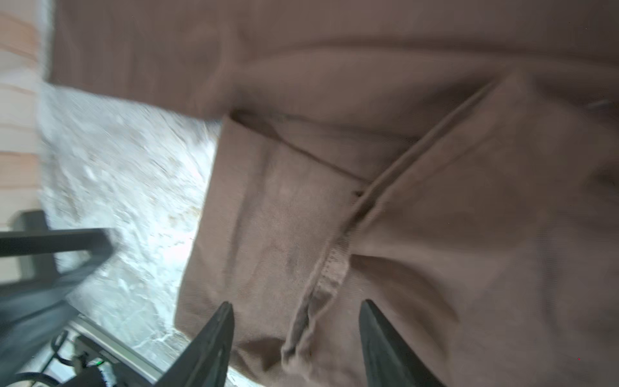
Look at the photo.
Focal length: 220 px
Camera distance of the rumpled ridge seen at (327, 278) (centimetres)?
Answer:
Roughly 14.1 cm.
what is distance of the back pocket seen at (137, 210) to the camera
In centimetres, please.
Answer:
No back pocket visible.
